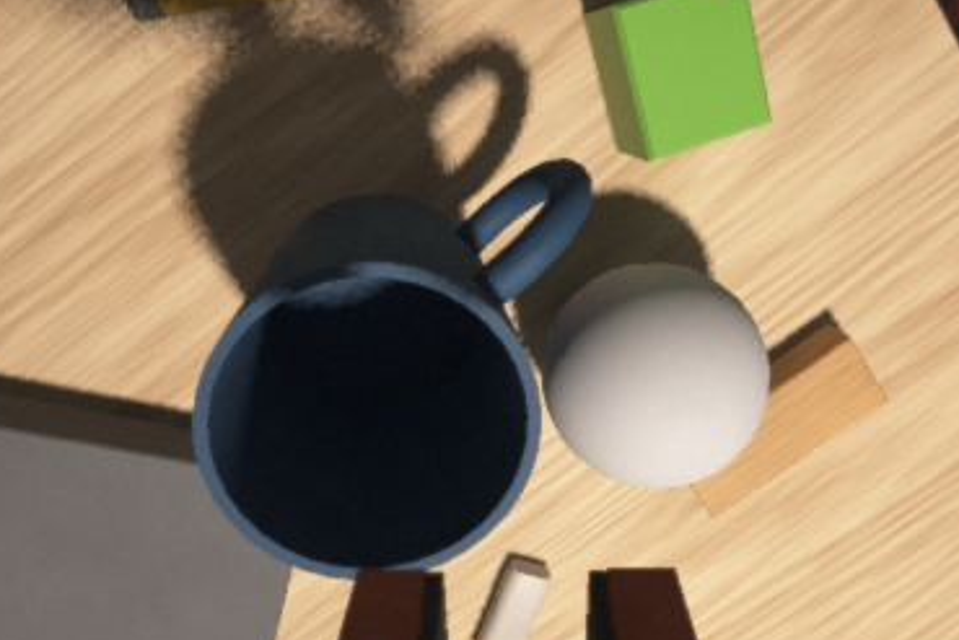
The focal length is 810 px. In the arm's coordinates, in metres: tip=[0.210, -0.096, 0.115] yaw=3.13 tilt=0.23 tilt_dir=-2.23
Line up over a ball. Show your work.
Ball: pixel (654, 374)
Going straight down, the gripper lands at: (445, 298)
Offset right in the picture ≈ 0.050 m
Offset up in the picture ≈ -0.006 m
Picture right, in the arm's axes = (cos(yaw), sin(yaw)) = (cos(3.13), sin(3.13)) = (-1.000, 0.012)
Picture up, in the arm's axes = (-sin(yaw), cos(yaw)) = (-0.012, -1.000)
Move = offset right × picture right + offset up × picture up = 0.050 × (-1.000, 0.012) + (-0.006) × (-0.012, -1.000) = (-0.050, 0.007) m
Goal = tip + move = (0.210, -0.096) + (-0.050, 0.007) = (0.160, -0.089) m
Length of the move = √((-0.050)² + 0.007²) = 0.050 m
Lined up already (within 0.02 m)? 0.050 ≥ 0.02, so no
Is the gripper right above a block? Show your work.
Block: pixel (680, 66)
Going straight down, the gripper lands at: (445, 298)
Offset right in the picture ≈ 0.063 m
Offset up in the picture ≈ 0.070 m
Picture right, in the arm's axes = (cos(yaw), sin(yaw)) = (cos(3.13), sin(3.13)) = (-1.000, 0.012)
Picture up, in the arm's axes = (-sin(yaw), cos(yaw)) = (-0.012, -1.000)
Move = offset right × picture right + offset up × picture up = 0.063 × (-1.000, 0.012) + 0.070 × (-0.012, -1.000) = (-0.064, -0.069) m
Goal = tip + move = (0.210, -0.096) + (-0.064, -0.069) = (0.146, -0.165) m
Length of the move = √((-0.064)² + (-0.069)²) = 0.094 m
Lined up (within 0.02 m)? 0.094 ≥ 0.02, so no
